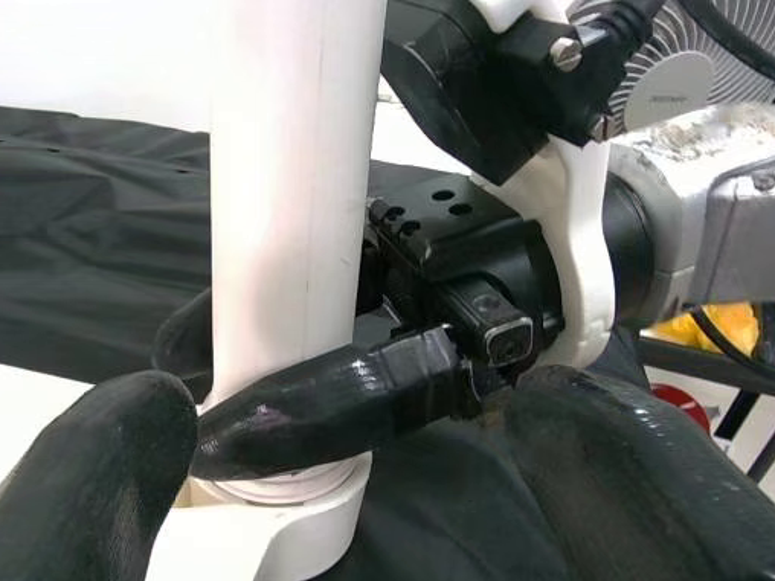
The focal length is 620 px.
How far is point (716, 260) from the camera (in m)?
0.17
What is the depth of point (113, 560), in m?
0.07
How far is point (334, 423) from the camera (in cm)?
13.7
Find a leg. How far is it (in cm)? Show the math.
Pixel: (292, 199)
Edges: (212, 200), (363, 204)
Size in the image = sqrt((363 - 212)**2 + (204 - 200)**2) = 151 px
Actual size ~ 3.7 cm
Depth = focal length * actual size / size in the image = 620 * 3.7 / 151 = 15.2 cm
